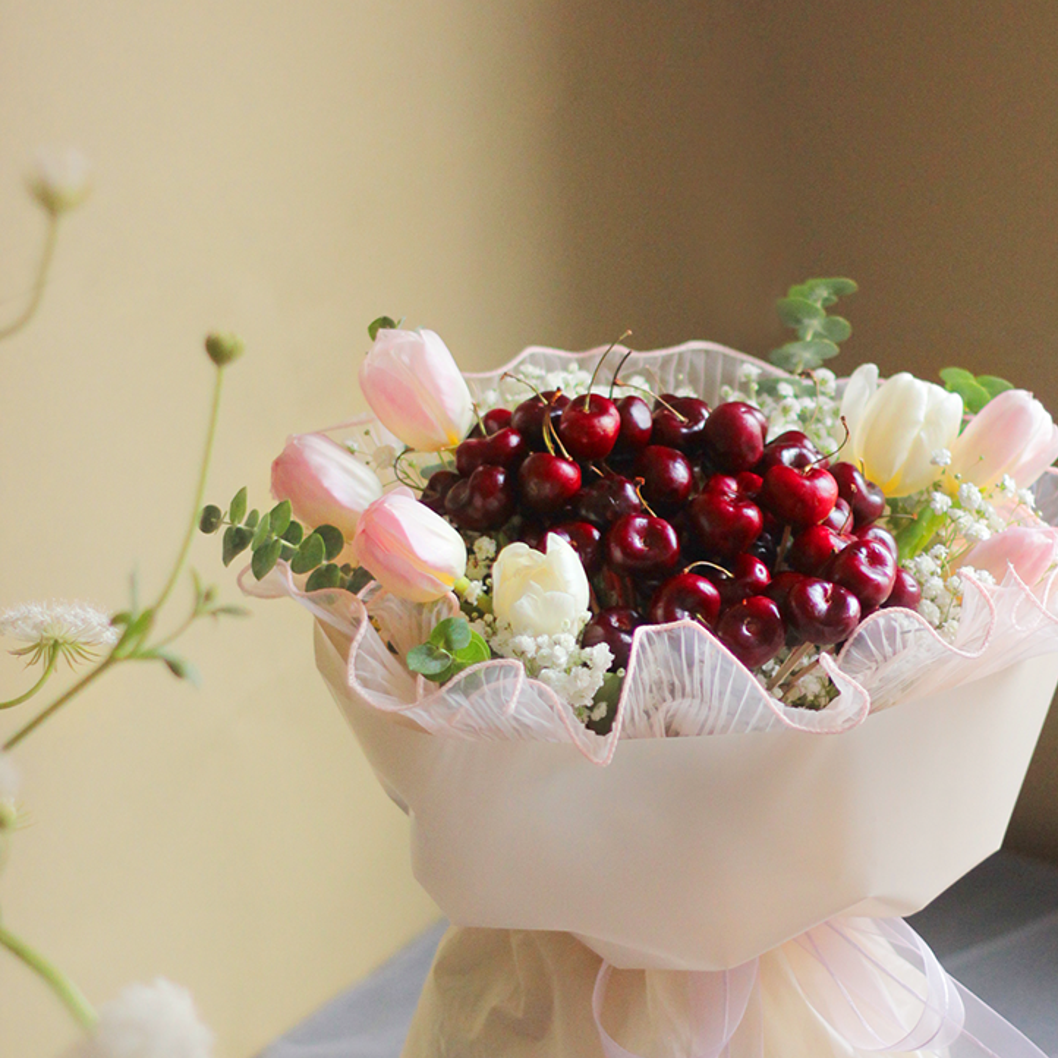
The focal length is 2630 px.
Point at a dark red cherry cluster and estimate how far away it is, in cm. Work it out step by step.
Pixel: (683, 516)
Edge pixels: (460, 454), (915, 586)
Size in the image = sqrt((915 - 460)^2 + (586 - 454)^2) = 474 px
Physical size ≈ 16.5 cm
Depth = focal length * physical size / size in the image = 2630 * 16.5 / 474 = 91.6 cm
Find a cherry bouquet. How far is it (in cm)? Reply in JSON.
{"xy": [687, 818], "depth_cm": 89.0}
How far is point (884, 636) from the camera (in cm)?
87.4
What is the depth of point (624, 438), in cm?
93.7
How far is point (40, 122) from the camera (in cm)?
112.9
